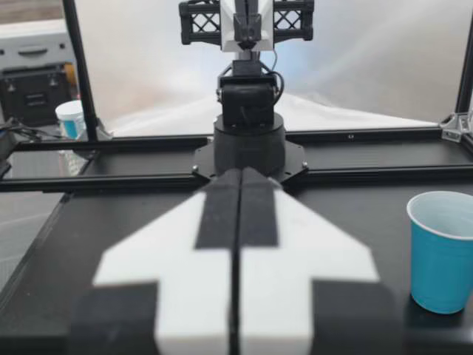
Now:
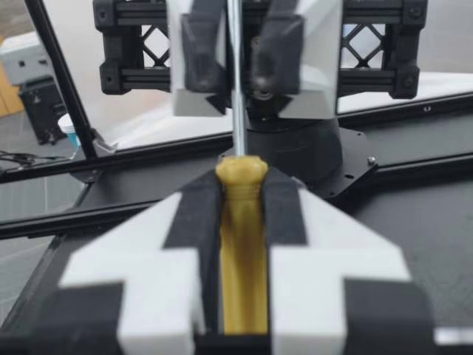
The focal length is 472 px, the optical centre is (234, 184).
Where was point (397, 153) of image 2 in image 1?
[324, 163]
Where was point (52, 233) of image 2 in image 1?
[63, 190]
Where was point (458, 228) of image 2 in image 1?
[353, 212]
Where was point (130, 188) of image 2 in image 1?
[123, 166]
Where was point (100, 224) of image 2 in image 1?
[101, 188]
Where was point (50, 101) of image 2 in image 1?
[25, 91]
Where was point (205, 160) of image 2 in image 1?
[183, 153]
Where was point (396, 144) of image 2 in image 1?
[324, 157]
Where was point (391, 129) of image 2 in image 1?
[323, 146]
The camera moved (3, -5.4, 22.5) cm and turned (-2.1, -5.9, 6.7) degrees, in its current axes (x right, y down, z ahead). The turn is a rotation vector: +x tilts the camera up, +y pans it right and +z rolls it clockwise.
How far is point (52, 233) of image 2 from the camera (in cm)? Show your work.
Match in image 1: (63, 190)
Lens distortion: small
Corrected for the turn = (63, 190) rotated by (2.1, 5.9, -6.7) degrees = (117, 189)
Disparity in x = 117 - 52 = 65 px
Pixels from centre = 117 - 234 = -117 px
Depth = (focal length · move right - pixels from centre · move ahead) / disparity = (472 · 3 - (-117) · 22.5) / 65 = (1416 - (-2632.5)) / 65 = 4048.5 / 65 = 62.3 cm
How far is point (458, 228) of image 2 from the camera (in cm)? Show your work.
Match in image 1: (353, 212)
Lens distortion: small
Corrected for the turn = (353, 212) rotated by (2.1, 5.9, -6.7) degrees = (408, 178)
Disparity in x = 408 - 458 = -50 px
Pixels from centre = 408 - 234 = 174 px
Depth = (focal length · move right - pixels from centre · move ahead) / disparity = (472 · 3 - 174 · 22.5) / (-50) = (1416 - 3915) / (-50) = -2499 / (-50) = 50.0 cm
